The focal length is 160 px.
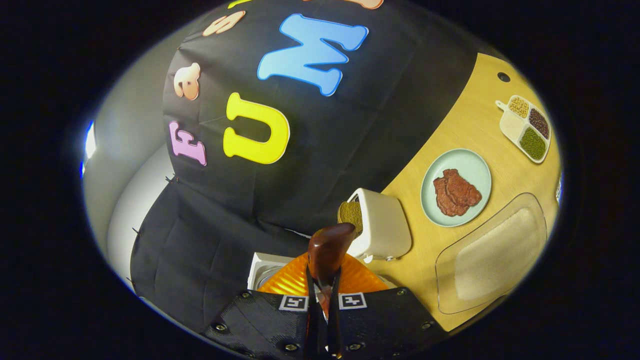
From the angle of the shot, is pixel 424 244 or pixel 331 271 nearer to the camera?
pixel 331 271

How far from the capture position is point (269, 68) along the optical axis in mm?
393

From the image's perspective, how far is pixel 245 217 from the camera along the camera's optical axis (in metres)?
0.912

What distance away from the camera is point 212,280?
80.3 centimetres

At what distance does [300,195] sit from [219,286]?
1118 mm

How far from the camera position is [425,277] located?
27.7cm

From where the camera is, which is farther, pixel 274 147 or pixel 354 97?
pixel 274 147

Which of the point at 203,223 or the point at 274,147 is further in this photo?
the point at 203,223

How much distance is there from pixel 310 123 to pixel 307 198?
0.399 meters

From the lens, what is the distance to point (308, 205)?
800mm

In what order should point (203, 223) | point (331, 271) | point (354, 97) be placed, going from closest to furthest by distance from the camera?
point (331, 271) → point (354, 97) → point (203, 223)

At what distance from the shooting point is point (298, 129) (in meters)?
0.550

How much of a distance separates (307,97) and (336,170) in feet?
1.105

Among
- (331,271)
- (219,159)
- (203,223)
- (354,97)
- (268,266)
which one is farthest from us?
(203,223)

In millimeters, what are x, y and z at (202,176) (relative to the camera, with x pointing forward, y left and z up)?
(761, 704, 40)

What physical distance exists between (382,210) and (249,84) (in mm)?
657

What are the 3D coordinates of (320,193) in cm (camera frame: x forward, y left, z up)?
(73.6, 0.4, -6.0)

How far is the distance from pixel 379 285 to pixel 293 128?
22.62 inches

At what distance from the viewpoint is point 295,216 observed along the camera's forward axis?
0.867 m

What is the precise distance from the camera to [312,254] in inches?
3.46

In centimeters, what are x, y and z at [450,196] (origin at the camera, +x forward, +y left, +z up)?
(29.0, -30.5, -3.7)

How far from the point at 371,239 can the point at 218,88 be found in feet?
2.638

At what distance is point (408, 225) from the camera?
0.427 m
